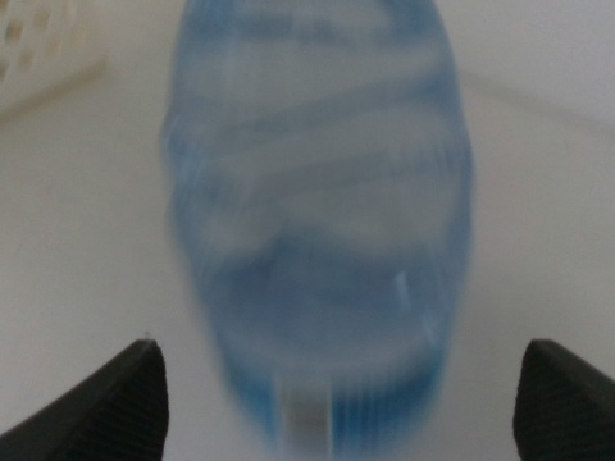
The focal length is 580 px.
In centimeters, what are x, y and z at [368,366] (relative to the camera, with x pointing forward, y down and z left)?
(21.0, 5.0, -2.2)

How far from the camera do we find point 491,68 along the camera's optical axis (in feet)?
1.025

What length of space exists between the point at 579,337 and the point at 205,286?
0.473 feet

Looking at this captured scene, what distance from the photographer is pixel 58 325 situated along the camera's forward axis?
22.3 centimetres

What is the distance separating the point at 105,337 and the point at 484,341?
0.465 feet

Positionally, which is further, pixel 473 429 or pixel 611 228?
pixel 611 228

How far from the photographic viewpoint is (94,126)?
315 mm

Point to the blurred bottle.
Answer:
(323, 219)

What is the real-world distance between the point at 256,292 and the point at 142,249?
2.19 inches

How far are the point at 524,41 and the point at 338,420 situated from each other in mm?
209

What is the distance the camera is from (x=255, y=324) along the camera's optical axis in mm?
223

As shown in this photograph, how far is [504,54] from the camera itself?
11.91 inches

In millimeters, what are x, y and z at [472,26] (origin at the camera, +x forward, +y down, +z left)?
(306, -108, -87)

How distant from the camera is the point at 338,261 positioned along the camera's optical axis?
0.801 ft

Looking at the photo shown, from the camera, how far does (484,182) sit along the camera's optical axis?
275 mm

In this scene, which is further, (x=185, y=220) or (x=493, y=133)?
(x=493, y=133)

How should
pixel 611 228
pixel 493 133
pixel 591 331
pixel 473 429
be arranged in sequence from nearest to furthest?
pixel 473 429, pixel 591 331, pixel 611 228, pixel 493 133

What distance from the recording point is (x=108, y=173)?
0.937ft
